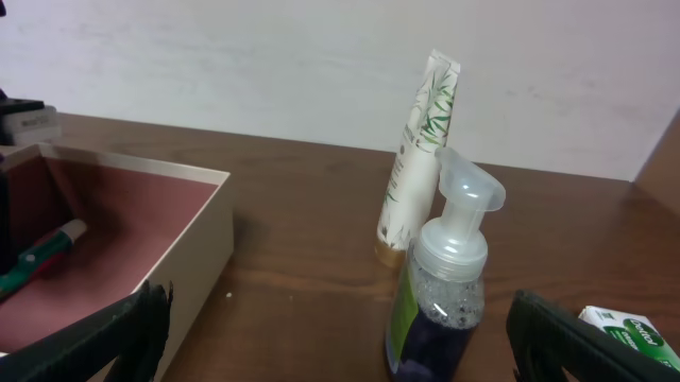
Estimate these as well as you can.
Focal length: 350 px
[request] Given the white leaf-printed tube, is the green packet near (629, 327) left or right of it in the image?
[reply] Right.
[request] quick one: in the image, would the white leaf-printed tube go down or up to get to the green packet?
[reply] Down.
